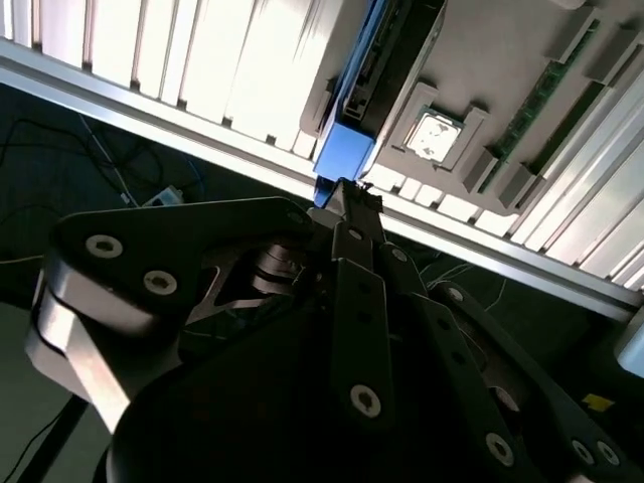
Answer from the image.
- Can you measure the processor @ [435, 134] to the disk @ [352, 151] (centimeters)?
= 15.8
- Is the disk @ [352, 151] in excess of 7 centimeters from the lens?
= yes
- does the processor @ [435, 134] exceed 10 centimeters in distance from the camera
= yes
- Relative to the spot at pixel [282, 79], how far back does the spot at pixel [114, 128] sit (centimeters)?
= 86.2
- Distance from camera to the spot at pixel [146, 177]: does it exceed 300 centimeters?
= no
